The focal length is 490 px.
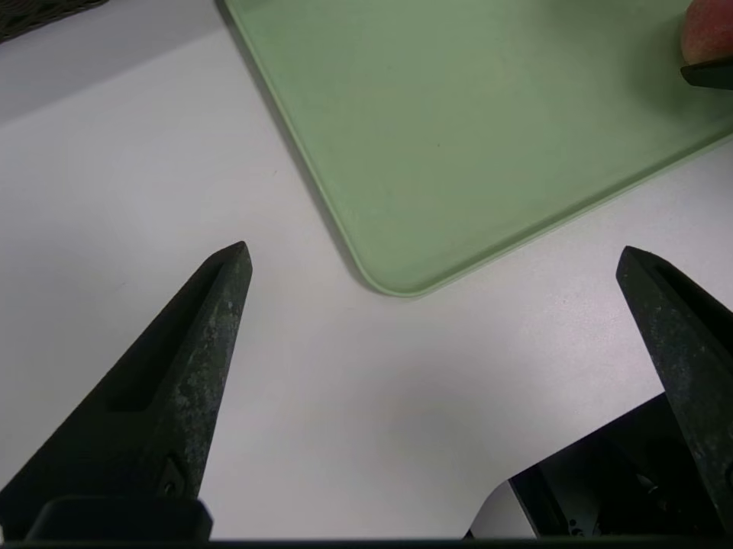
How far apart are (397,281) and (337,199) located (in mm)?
70

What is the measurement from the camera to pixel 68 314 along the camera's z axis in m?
0.332

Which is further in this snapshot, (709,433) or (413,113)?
(413,113)

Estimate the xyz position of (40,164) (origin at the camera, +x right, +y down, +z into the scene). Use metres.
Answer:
(-0.216, -0.073, 0.337)

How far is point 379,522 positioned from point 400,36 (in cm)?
33.5

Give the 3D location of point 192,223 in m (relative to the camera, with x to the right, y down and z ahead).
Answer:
(-0.116, -0.034, 0.337)

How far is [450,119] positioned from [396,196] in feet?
0.219

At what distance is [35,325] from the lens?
331 millimetres

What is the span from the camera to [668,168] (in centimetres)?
34.2

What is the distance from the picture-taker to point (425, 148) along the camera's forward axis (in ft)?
1.120

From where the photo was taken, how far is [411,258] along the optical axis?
1.107 feet

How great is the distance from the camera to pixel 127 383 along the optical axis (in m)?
0.082

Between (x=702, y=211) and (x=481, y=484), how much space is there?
0.254m

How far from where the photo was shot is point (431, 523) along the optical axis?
33.0cm

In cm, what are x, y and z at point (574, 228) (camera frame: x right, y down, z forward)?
(14.9, -3.3, 34.3)

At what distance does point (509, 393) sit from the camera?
33.6 cm

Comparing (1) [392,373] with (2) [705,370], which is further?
(1) [392,373]

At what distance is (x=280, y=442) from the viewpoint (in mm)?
331

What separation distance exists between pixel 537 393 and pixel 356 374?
0.414 ft

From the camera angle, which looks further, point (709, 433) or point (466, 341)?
point (466, 341)

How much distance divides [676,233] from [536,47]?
0.555ft
